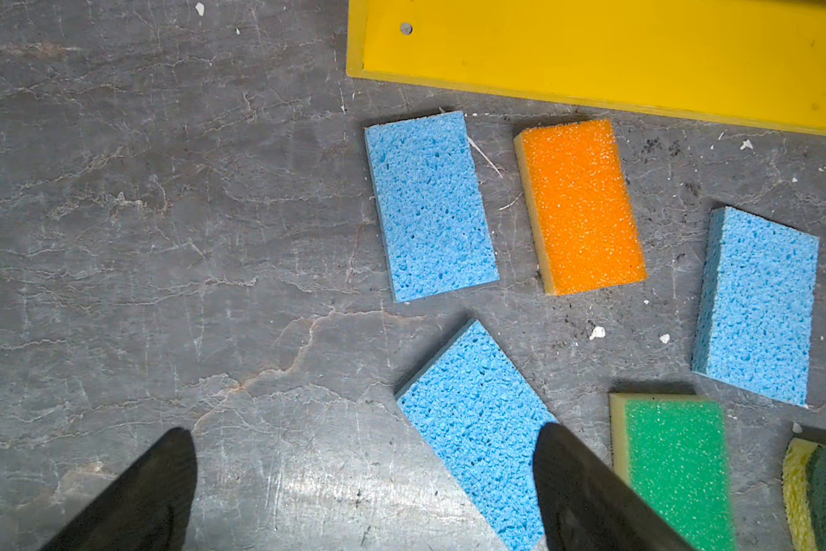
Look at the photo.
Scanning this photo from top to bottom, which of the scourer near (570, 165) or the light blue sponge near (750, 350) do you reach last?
the light blue sponge

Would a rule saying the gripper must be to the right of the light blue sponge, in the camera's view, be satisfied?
no

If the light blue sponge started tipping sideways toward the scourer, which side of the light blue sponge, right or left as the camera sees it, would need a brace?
left

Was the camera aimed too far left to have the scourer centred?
yes

